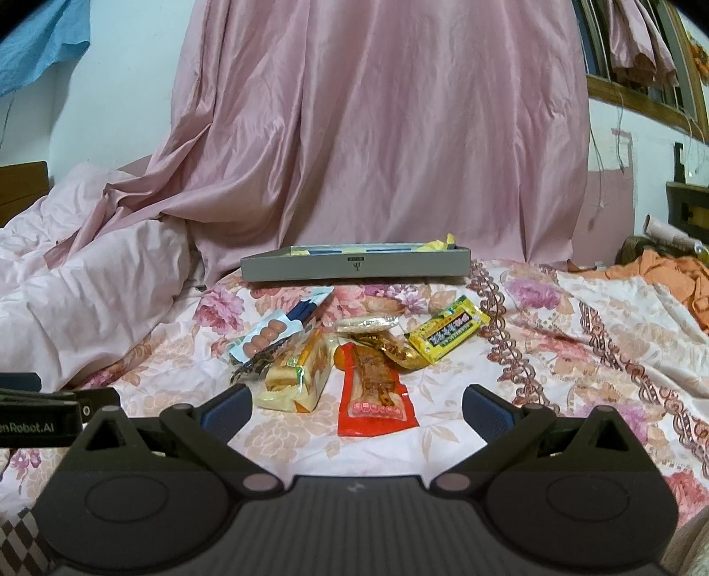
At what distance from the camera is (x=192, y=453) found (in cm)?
6.3

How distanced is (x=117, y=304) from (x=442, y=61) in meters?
0.797

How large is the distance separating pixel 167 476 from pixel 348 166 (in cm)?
79.0

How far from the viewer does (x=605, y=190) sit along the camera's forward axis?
0.737m

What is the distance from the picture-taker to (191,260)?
1.985 ft

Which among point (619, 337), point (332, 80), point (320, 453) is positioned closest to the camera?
point (320, 453)

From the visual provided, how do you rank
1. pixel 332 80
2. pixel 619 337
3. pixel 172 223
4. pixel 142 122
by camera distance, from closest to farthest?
pixel 619 337
pixel 172 223
pixel 332 80
pixel 142 122

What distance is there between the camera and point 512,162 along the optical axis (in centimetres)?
73.8

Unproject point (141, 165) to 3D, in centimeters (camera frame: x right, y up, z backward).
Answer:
(-68.9, 45.4, -81.0)

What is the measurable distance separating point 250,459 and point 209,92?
72.5 centimetres

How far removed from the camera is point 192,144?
58.8cm

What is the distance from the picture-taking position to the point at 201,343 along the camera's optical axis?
0.459 m

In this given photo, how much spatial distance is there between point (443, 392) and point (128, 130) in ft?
3.839

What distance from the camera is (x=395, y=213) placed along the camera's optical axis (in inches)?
29.12

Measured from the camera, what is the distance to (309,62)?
1.860 feet

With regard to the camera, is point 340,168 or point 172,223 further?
point 340,168

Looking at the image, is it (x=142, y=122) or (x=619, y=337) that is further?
(x=142, y=122)

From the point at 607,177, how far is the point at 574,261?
29.8 centimetres

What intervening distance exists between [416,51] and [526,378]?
72.4cm

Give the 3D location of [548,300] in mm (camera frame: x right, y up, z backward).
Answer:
(283, 11, -428)

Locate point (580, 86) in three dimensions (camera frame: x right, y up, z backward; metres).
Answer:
(0.563, 0.559, -0.540)

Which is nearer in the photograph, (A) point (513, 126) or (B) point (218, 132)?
(B) point (218, 132)

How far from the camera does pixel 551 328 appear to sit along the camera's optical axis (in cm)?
41.7
